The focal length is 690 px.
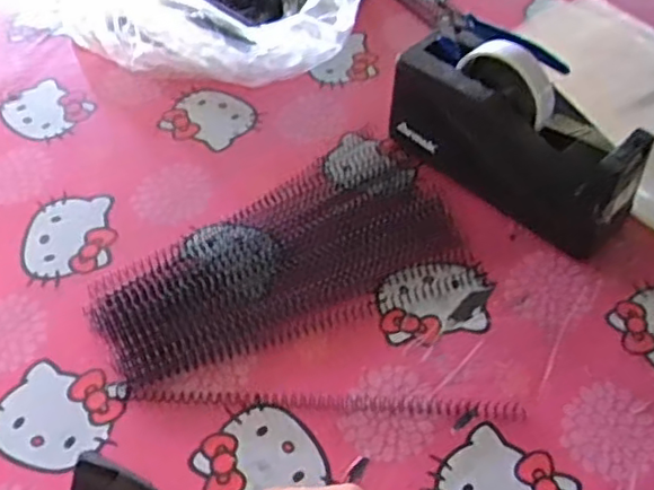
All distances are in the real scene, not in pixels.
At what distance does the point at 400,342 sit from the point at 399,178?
155 millimetres

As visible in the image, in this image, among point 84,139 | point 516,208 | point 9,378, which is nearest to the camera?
point 9,378

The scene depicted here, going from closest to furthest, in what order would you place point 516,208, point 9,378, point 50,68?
1. point 9,378
2. point 516,208
3. point 50,68

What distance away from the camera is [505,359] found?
491 mm

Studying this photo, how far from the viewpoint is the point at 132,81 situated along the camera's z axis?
0.674m

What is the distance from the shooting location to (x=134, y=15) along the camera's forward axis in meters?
0.684

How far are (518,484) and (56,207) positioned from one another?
16.16 inches

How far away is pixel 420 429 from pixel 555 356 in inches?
4.58

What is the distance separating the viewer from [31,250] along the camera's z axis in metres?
0.543

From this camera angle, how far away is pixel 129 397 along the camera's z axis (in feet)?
1.523

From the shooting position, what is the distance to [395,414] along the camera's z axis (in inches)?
18.17

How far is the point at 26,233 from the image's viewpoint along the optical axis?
0.552m

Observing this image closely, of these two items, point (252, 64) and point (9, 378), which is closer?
point (9, 378)

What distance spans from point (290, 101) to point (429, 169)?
6.21 inches

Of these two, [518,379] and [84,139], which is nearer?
[518,379]

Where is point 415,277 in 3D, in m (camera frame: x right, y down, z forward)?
(0.068, 0.025, 0.529)

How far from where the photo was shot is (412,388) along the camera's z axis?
1.550 feet

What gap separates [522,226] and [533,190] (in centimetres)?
3.8

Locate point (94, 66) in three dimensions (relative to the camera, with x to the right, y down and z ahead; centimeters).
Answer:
(-23.4, -17.9, 69.0)

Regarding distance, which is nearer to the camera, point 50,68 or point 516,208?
point 516,208

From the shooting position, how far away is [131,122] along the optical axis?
0.635 metres

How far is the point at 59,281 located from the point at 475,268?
0.319 m

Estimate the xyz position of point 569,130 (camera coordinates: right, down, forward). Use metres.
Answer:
(0.179, -0.084, 0.509)
